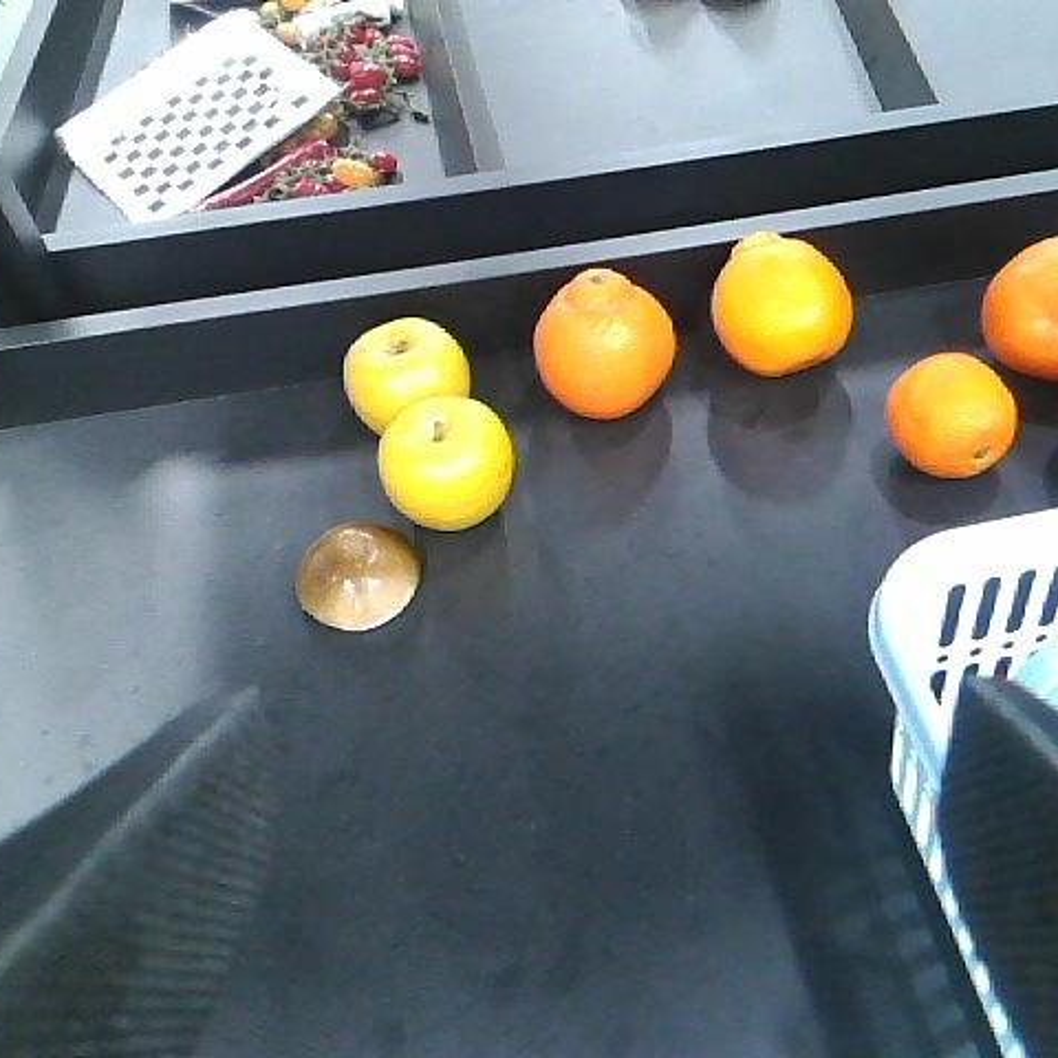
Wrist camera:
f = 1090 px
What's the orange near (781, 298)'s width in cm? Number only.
9.2
